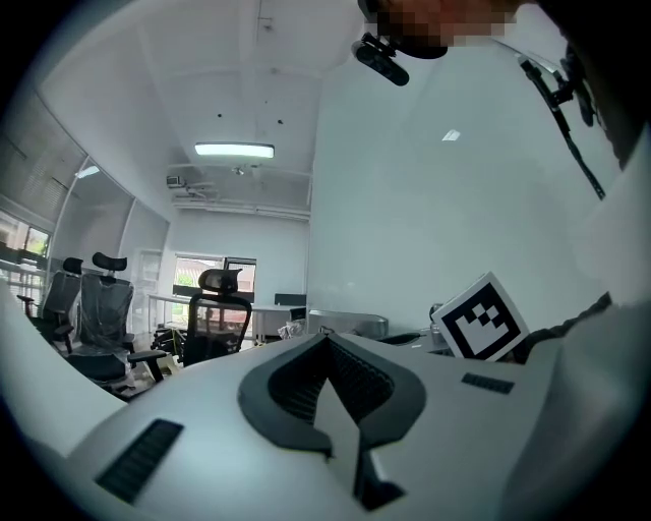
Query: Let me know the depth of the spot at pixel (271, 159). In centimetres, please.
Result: 290.8 cm
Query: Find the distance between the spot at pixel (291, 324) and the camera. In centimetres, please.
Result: 165.2 cm
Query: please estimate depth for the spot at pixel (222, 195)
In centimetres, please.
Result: 333.0 cm
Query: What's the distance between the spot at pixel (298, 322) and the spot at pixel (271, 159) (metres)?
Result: 3.291 m
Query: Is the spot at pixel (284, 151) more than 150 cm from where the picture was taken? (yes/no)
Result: Yes
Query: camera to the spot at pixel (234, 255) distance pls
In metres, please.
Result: 3.453 m
